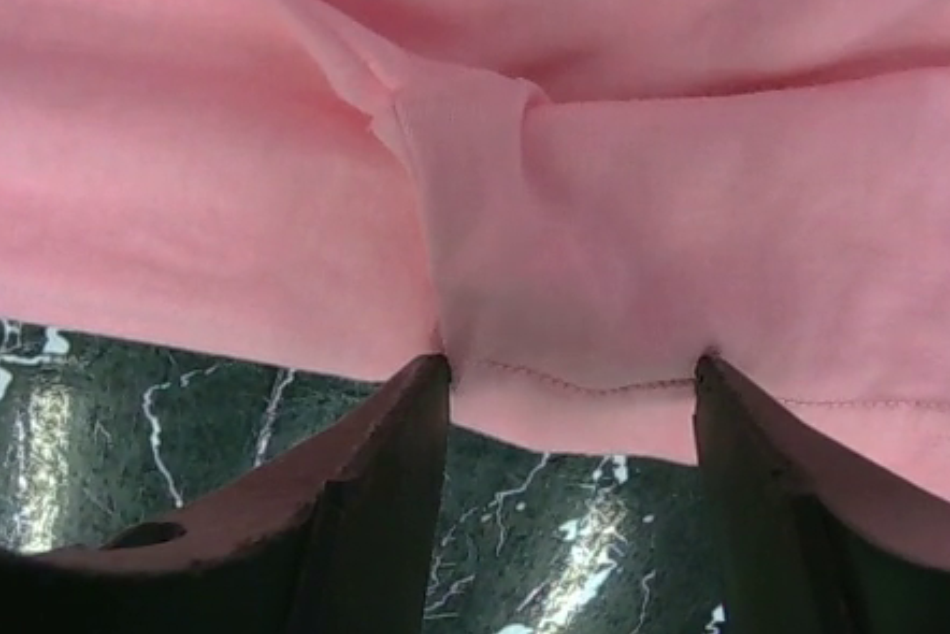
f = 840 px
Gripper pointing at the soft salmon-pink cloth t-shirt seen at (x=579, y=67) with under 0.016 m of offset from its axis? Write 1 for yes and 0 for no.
0
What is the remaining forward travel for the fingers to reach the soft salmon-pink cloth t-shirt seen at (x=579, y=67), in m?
approximately 0.040 m
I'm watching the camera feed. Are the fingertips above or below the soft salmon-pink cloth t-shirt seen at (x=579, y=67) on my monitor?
below
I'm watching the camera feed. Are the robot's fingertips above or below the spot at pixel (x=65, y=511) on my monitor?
above
